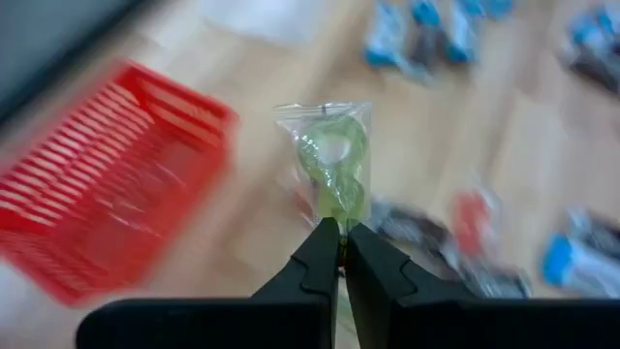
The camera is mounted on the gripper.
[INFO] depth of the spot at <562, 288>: 22.5 cm
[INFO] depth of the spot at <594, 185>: 26.3 cm
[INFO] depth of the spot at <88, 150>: 24.3 cm
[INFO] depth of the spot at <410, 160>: 27.3 cm
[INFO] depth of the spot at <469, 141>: 28.3 cm
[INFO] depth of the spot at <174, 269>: 23.1 cm
